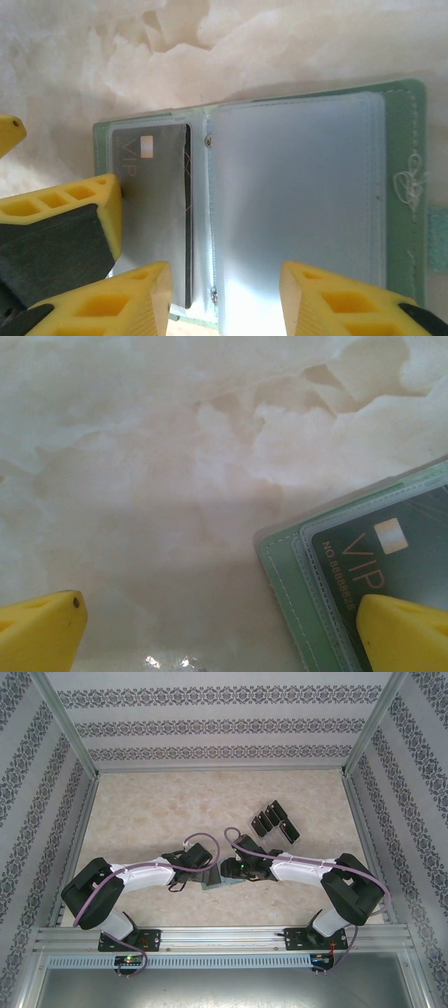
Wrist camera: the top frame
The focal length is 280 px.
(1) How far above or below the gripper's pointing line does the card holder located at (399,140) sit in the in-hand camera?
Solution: up by 4.2 centimetres
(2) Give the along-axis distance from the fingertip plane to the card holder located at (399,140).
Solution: 1.8 centimetres
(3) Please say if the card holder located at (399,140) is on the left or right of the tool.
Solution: right
